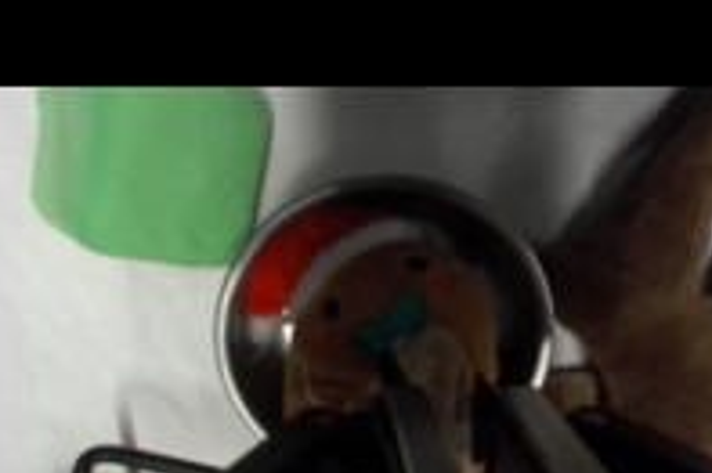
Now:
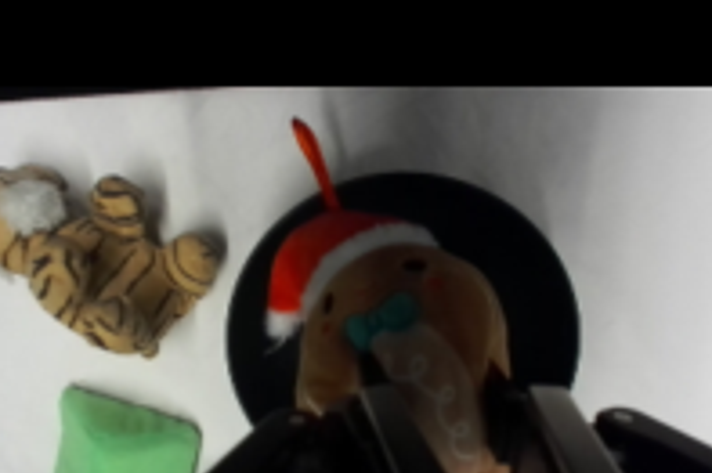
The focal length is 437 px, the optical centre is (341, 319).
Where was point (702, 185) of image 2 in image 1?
out of view
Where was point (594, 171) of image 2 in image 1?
out of view
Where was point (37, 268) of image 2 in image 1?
out of view
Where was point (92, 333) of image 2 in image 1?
out of view
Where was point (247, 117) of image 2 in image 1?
out of view
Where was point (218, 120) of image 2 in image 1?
out of view
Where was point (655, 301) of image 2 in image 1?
out of view
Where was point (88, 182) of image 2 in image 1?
out of view
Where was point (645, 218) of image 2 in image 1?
out of view
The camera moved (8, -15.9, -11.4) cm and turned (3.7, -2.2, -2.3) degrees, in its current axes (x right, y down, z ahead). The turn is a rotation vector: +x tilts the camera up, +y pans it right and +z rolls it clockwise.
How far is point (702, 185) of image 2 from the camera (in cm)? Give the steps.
In image 1: out of view, so can't triangulate
Depth ≈ 24.0 cm
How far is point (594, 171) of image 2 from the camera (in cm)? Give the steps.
In image 1: out of view, so can't triangulate
Depth ≈ 24.3 cm
